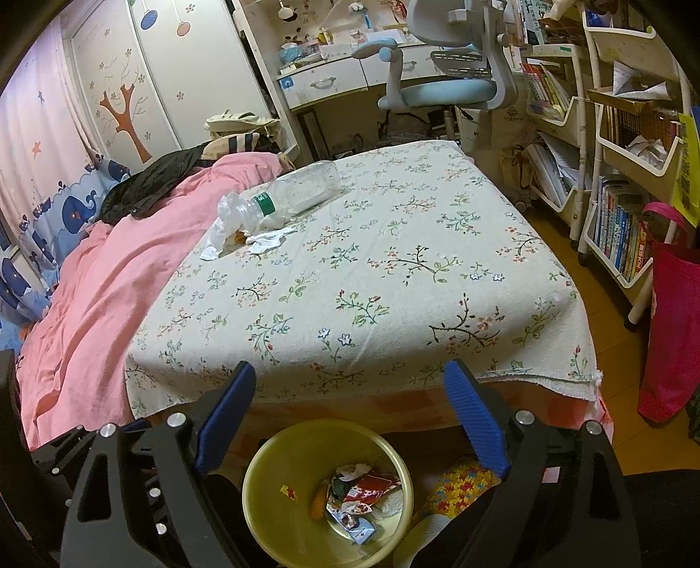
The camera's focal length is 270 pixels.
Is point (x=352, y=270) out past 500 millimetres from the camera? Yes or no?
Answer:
no
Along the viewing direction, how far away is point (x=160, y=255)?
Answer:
397 millimetres
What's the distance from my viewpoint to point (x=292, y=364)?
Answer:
204 millimetres
